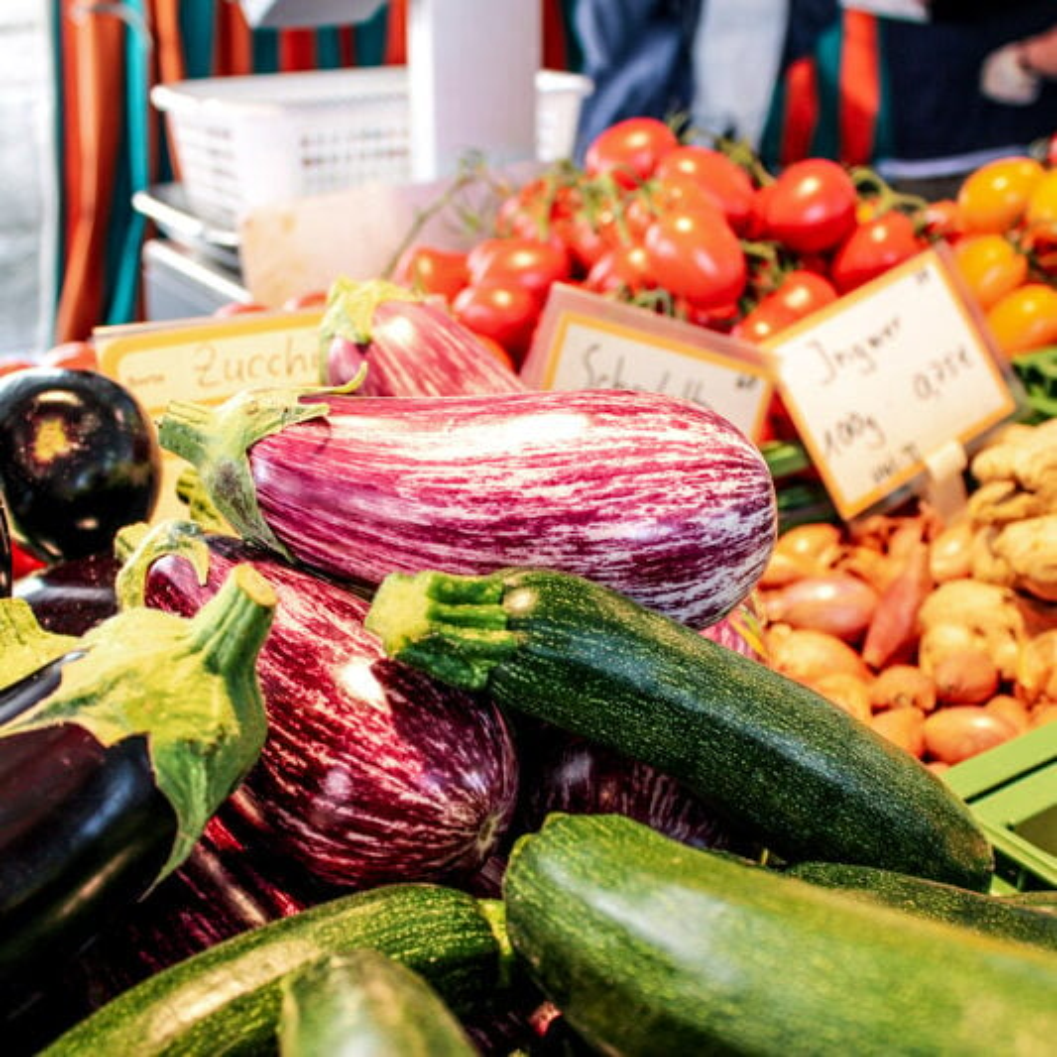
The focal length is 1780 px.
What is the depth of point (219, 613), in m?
0.507
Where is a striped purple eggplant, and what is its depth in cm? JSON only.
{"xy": [494, 486], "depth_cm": 56.6}
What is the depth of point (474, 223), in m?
1.081
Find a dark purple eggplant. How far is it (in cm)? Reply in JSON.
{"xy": [346, 728], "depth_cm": 53.9}
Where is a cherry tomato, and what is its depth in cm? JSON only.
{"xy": [697, 256], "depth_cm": 95.8}
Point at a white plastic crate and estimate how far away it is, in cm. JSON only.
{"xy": [314, 133], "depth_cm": 119.6}
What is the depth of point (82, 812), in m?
0.486
